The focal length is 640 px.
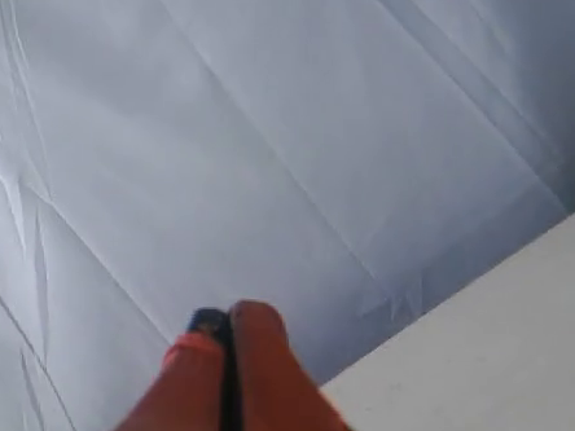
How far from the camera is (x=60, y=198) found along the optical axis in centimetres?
73.1

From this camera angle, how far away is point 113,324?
2.521 feet

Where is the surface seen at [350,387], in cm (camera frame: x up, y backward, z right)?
(-17.8, -68.0, 6.4)

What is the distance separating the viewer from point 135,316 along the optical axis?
2.520 feet

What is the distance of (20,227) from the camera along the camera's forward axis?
734mm

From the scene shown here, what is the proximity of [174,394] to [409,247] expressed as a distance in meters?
0.706

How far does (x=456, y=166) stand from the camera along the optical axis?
75.7cm

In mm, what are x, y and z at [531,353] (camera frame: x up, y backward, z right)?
(-111, -544, 196)

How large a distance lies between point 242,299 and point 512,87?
1.296 ft

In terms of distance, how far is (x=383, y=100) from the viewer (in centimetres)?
73.6

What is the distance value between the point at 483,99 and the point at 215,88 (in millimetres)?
305

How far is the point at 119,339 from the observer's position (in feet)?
2.536

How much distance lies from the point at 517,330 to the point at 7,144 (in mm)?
566

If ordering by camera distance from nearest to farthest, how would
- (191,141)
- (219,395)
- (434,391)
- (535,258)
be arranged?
(219,395) → (434,391) → (535,258) → (191,141)

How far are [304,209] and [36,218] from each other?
0.316 m

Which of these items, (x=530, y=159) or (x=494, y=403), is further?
(x=530, y=159)

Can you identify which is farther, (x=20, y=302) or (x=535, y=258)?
(x=20, y=302)

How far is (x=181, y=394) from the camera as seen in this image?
0.084 metres

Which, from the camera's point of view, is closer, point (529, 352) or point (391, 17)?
point (529, 352)

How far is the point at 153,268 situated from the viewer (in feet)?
2.486

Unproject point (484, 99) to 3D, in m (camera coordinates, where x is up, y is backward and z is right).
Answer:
(0.133, -0.744, 0.223)

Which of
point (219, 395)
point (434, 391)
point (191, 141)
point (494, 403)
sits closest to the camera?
point (219, 395)

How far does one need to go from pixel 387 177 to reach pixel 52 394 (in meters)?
0.485
